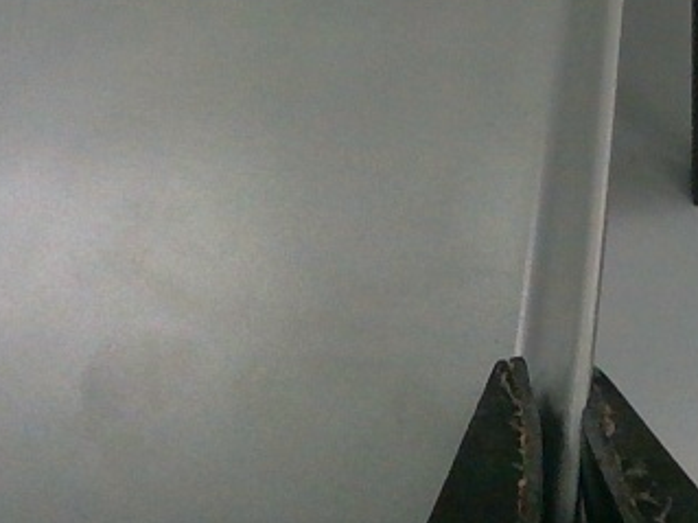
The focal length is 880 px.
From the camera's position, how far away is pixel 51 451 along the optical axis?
118mm

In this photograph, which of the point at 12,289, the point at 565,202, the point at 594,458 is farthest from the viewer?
the point at 12,289

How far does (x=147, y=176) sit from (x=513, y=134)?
52 millimetres

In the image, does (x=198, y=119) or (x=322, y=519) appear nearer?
(x=322, y=519)

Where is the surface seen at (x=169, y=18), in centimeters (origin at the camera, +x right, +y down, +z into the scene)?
(-2.7, -3.8, 13.7)

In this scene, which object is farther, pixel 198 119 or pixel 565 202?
pixel 198 119

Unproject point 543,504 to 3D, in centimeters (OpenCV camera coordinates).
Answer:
(1.9, 2.3, 8.5)

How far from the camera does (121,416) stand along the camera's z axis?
117mm

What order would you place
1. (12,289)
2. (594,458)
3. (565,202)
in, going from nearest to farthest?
(594,458) < (565,202) < (12,289)

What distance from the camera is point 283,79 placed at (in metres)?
0.13

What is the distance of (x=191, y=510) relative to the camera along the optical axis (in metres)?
0.11

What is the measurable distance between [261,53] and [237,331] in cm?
4.2

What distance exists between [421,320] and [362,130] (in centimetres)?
2.9

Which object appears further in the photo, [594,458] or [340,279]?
[340,279]

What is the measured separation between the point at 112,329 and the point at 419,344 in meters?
0.04

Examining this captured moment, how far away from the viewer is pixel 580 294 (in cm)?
9.6

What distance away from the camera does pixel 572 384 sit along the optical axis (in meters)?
0.09

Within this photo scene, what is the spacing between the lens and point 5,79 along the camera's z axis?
14.0 cm

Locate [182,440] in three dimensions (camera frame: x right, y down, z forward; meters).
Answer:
(-0.020, 0.022, 0.115)

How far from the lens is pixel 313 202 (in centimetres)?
12.0

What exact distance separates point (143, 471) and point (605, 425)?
0.194 ft

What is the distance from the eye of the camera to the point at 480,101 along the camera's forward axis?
0.12 meters
